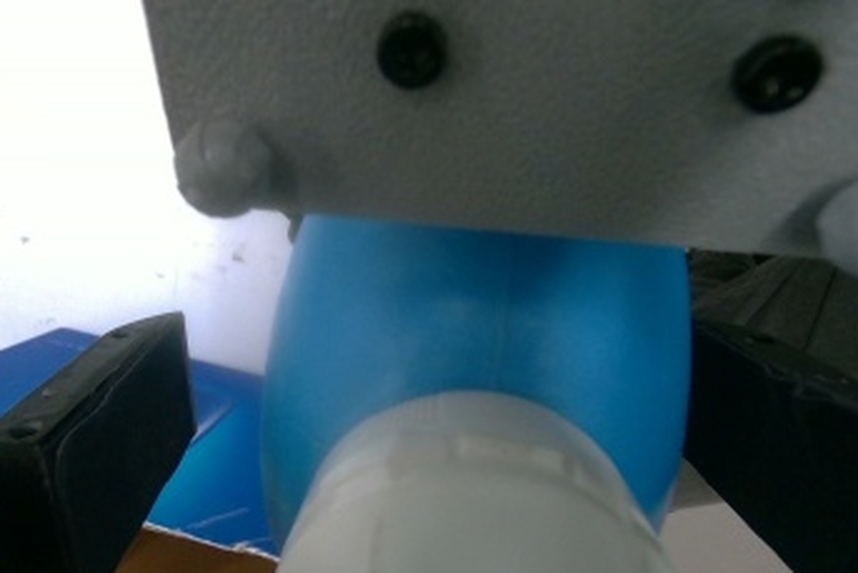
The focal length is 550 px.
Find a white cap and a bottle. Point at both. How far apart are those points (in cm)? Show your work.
White cap: at (469, 506), depth ≈ 4.9 cm
Bottle: at (476, 381), depth ≈ 6.9 cm
Gap in the image plane ≈ 1.0 cm
Depth gap = 6.9 − 4.9 = 2.0 cm
Total distance = √(gap in the image plane² + depth gap²) = √(1.0² + 2.0²) = 2.2 cm
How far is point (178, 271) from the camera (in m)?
0.372
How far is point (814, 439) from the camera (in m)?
0.070
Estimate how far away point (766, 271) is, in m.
0.471
